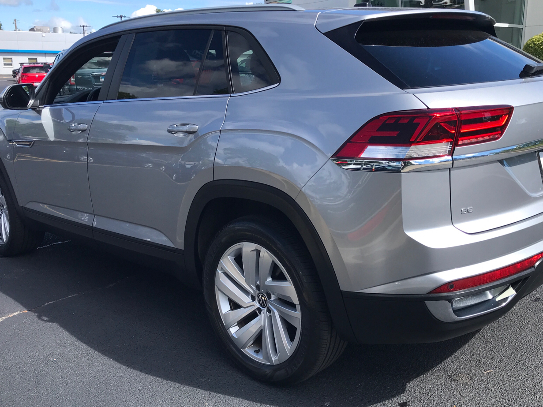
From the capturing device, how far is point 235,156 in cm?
270

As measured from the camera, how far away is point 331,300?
95.6 inches

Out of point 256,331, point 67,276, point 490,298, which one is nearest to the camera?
point 490,298

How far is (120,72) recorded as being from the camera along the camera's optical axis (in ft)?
11.8

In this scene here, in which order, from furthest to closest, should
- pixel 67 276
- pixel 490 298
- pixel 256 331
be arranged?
1. pixel 67 276
2. pixel 256 331
3. pixel 490 298

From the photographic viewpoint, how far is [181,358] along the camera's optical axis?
316 cm

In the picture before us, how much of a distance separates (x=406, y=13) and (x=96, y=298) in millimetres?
2878

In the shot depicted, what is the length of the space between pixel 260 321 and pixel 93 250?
1741 millimetres

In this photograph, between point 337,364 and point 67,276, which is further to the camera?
point 67,276

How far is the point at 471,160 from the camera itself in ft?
7.19

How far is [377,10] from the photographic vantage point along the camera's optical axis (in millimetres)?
2693

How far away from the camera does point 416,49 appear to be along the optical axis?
2.53 metres

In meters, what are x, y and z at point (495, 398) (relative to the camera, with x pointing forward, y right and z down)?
(2.63, 1.07, 0.93)

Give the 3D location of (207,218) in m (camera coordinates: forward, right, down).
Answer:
(3.01, -0.34, 0.08)

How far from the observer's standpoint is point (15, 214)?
4.63 m

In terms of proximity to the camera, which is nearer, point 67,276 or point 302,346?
point 302,346

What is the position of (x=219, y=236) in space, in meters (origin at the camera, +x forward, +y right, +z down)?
(2.88, -0.27, 0.17)

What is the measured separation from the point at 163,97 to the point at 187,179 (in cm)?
58

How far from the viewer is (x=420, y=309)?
87.9 inches

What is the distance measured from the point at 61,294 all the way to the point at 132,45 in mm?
1890

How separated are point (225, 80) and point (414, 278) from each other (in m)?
1.45

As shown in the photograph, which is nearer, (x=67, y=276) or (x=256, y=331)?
(x=256, y=331)

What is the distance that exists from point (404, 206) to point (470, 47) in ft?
3.70
